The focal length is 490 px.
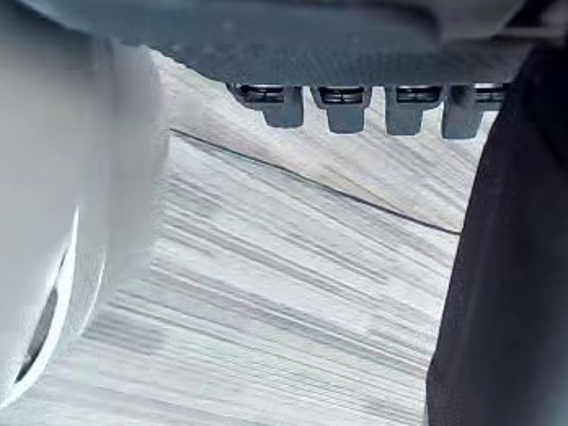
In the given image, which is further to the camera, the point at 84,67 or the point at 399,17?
the point at 84,67

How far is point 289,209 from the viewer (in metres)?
0.701

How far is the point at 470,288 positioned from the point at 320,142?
0.645 meters

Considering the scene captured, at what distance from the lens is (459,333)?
0.247 ft

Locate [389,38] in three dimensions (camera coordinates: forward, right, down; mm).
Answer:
(67, 15, -25)

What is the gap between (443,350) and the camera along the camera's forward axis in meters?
0.086

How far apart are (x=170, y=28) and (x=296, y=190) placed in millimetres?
630

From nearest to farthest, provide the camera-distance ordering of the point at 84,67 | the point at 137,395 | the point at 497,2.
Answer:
1. the point at 497,2
2. the point at 84,67
3. the point at 137,395

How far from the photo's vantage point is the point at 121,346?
63.7 centimetres

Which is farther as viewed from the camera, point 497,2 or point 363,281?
point 363,281

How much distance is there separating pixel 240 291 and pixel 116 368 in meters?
0.163

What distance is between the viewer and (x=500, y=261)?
61mm

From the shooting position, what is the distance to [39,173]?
111 millimetres

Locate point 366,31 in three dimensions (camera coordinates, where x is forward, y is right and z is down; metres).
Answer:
(0.066, 0.011, -0.026)

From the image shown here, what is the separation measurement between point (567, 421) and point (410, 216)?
2.432 feet

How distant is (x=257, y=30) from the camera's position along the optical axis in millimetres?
72

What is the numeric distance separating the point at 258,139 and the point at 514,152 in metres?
0.622

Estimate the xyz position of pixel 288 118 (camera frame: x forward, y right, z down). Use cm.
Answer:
(15.3, 0.1, -3.0)

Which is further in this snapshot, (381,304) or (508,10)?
(381,304)

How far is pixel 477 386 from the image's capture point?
0.067m

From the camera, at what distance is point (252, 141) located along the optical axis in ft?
2.185

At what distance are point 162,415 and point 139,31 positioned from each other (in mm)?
661

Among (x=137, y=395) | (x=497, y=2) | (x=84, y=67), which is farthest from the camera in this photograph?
(x=137, y=395)
